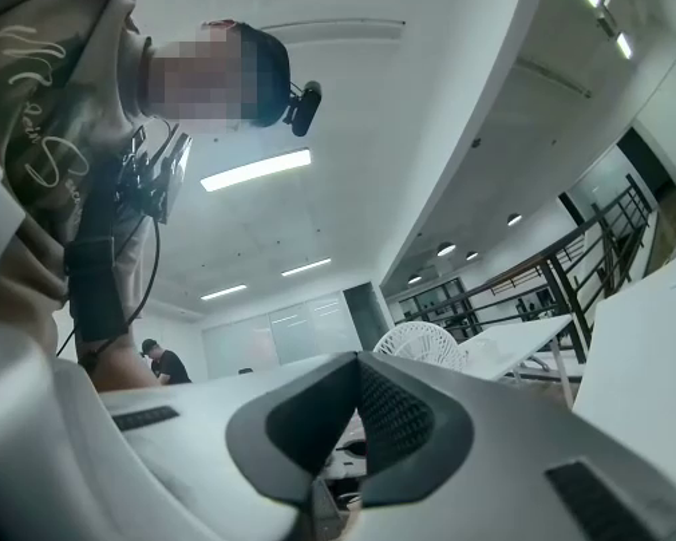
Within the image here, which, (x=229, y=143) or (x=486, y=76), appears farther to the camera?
(x=229, y=143)

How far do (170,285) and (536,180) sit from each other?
422.04 inches

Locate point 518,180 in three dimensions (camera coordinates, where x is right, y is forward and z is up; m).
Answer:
(4.881, 3.853, 2.346)

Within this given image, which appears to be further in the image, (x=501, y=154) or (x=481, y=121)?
(x=501, y=154)

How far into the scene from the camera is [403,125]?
195.4cm

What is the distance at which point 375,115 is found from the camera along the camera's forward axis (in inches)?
91.08

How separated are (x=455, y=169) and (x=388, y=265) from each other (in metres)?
2.912

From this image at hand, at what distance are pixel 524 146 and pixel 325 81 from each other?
4.499 m

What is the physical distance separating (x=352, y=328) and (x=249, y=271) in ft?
10.708

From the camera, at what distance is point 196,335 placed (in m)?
5.221

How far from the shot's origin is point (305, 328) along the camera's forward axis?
5331 mm

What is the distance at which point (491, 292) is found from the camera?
673.8cm

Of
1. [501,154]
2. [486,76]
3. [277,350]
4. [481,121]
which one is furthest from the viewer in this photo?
[277,350]

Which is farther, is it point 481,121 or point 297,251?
point 297,251

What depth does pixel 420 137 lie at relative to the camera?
70.04 inches

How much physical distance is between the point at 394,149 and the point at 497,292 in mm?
7601

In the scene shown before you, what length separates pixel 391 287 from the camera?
24.060 feet

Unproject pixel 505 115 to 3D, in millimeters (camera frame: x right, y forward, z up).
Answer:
(2913, 2195, 2658)

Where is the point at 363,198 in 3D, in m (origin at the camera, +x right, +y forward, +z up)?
(0.541, 4.142, 1.552)

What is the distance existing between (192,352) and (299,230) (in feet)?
14.650

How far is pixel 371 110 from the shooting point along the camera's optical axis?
2.218m

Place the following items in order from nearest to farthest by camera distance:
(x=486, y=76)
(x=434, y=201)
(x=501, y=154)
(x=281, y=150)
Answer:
1. (x=486, y=76)
2. (x=434, y=201)
3. (x=281, y=150)
4. (x=501, y=154)

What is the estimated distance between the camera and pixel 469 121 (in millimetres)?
1118
